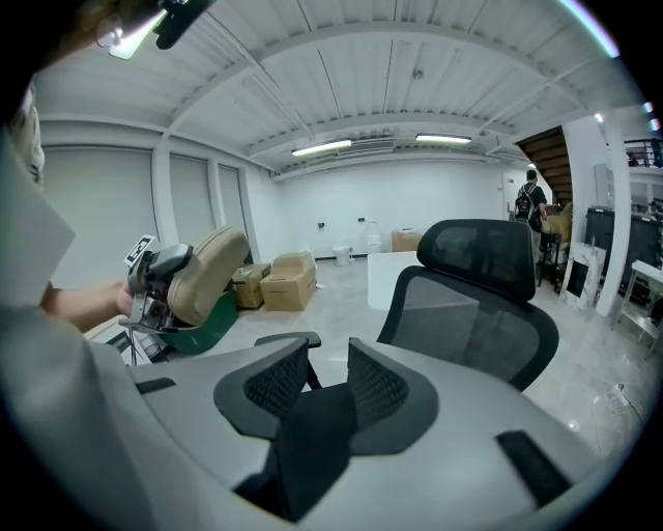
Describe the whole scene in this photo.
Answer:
A wide fisheye view shows a bright white room with a shiny floor and a ribbed ceiling with strip lights. A black office chair stands by a white table, with cardboard boxes on the floor behind. An arm reaches in from the left, and a person with a backpack stands in the background on the right.
Quick check: how far is the cardboard boxes at pixel (285, 283) from the spot at pixel (337, 138) (meters)? Format: JSON
Answer:
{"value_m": 3.15}
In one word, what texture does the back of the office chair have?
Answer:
Mesh
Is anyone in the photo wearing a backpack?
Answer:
Yes, someone is.
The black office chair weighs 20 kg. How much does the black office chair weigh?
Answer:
The black office chair weighs 20 kg.
